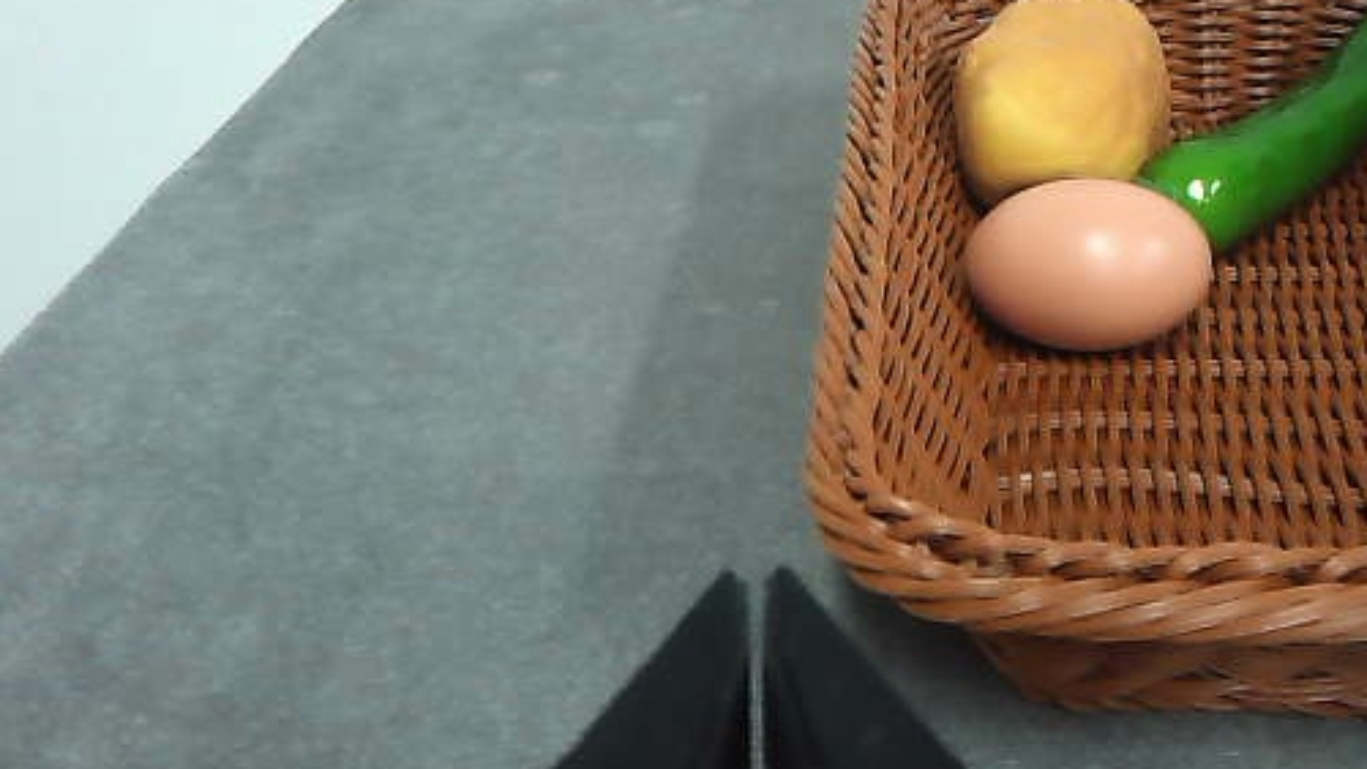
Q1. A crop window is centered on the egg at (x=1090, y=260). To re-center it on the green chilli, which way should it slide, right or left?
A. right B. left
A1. A

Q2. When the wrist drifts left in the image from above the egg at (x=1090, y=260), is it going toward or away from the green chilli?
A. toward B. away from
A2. B

